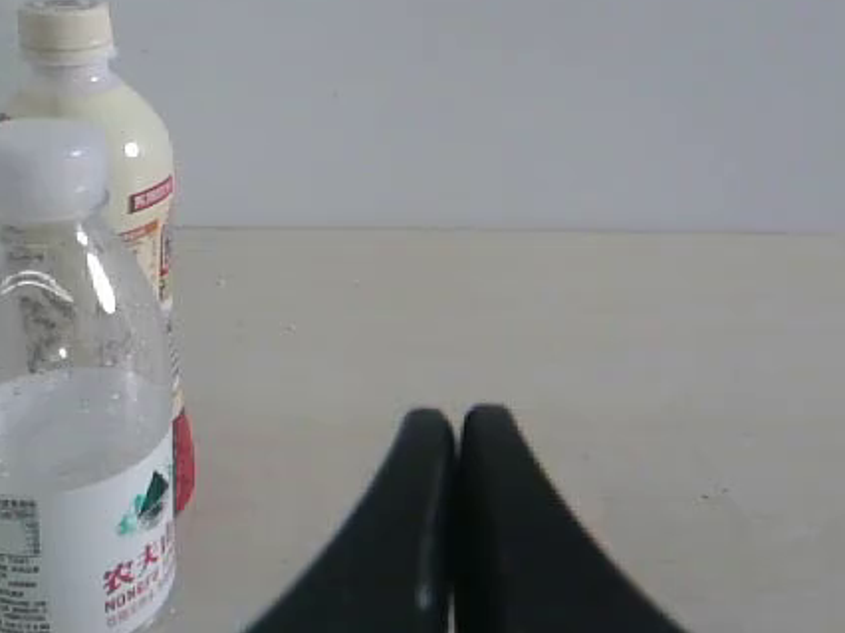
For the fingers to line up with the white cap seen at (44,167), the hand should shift 0.104 m left.
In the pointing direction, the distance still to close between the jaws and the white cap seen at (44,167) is 0.136 m.
